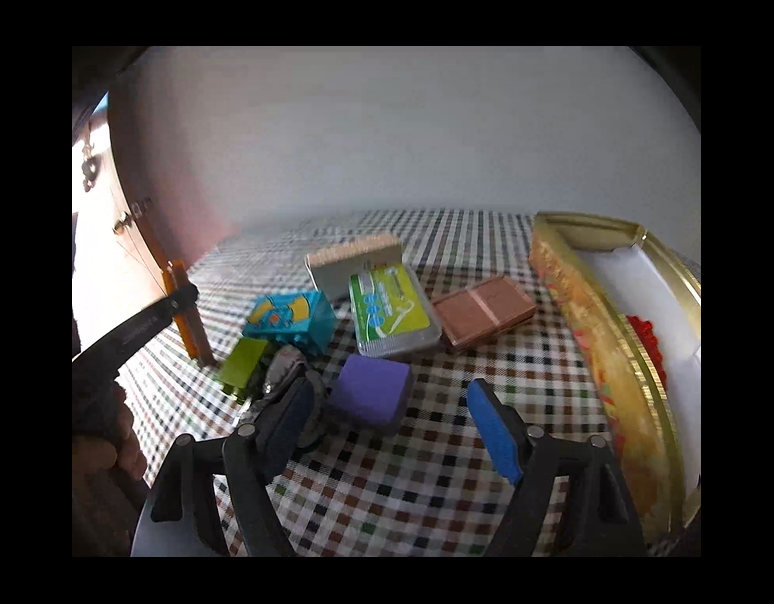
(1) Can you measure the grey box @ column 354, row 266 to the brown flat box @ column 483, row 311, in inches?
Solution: roughly 5.2 in
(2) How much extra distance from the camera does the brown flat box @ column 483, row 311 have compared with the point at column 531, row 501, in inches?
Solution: roughly 6.3 in
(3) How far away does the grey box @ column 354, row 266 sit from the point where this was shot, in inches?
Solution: roughly 9.5 in
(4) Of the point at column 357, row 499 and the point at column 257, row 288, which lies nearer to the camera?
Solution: the point at column 357, row 499
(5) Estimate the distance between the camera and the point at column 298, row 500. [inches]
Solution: roughly 4.9 in
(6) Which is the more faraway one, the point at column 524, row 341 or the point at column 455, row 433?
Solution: the point at column 524, row 341
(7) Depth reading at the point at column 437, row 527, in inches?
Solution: roughly 4.1 in
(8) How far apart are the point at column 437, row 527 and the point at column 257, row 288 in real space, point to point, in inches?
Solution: roughly 13.9 in
